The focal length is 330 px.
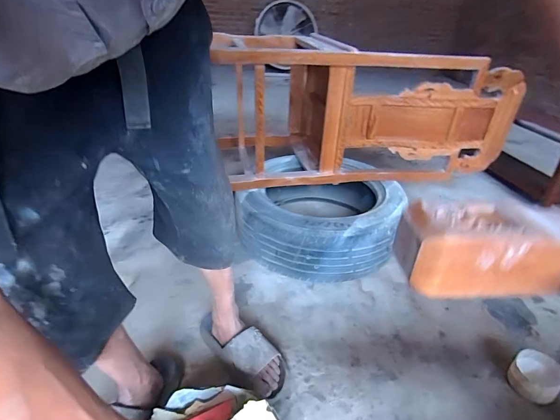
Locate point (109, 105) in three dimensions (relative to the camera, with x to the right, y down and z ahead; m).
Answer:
(-0.215, -0.133, 0.429)

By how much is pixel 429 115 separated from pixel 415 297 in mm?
600

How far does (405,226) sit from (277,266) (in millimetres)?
825

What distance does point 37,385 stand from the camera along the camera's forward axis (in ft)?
0.913

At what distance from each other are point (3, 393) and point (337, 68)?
3.182ft

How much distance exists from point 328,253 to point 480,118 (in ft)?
2.342

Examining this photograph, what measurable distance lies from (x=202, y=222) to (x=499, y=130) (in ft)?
3.509

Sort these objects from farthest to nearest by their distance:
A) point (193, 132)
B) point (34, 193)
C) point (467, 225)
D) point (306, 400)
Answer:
1. point (306, 400)
2. point (193, 132)
3. point (34, 193)
4. point (467, 225)

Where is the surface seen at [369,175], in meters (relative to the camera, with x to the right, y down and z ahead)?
(0.323, -0.123, 1.166)

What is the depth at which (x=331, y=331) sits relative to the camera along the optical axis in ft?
2.868

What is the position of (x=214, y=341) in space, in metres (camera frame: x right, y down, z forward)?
(-0.156, 0.314, 0.803)

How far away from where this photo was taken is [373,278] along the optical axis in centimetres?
101.4

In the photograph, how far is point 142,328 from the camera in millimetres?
925

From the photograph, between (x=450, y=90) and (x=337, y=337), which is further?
(x=450, y=90)

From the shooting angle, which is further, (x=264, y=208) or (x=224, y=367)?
(x=264, y=208)

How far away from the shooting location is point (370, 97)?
1.024 metres

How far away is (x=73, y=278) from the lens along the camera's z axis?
0.485 m

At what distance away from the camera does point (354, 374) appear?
0.758m

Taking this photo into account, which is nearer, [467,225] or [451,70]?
[467,225]

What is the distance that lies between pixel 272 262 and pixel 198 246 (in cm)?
39.2

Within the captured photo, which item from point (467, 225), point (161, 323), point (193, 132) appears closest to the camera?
point (467, 225)

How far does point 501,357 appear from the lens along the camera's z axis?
0.780 meters

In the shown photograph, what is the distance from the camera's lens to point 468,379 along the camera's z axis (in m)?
0.736
